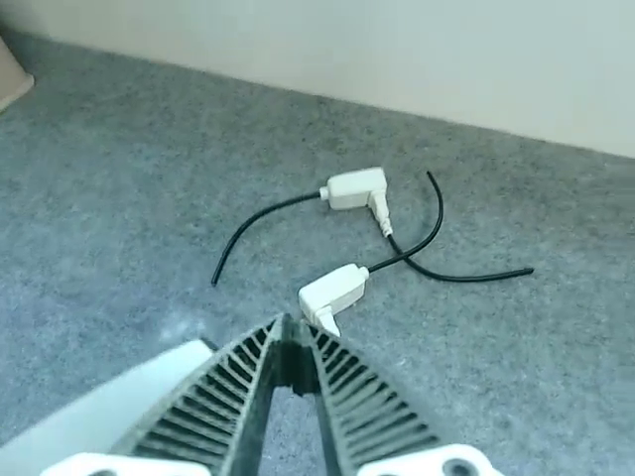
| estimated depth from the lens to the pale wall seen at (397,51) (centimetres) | 41.5 |
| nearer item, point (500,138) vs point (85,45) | point (500,138) |
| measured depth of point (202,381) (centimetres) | 9.6 |
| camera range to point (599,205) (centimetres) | 39.0 |
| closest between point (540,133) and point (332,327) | point (332,327) |
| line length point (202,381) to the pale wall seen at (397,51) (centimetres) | 38.9 |
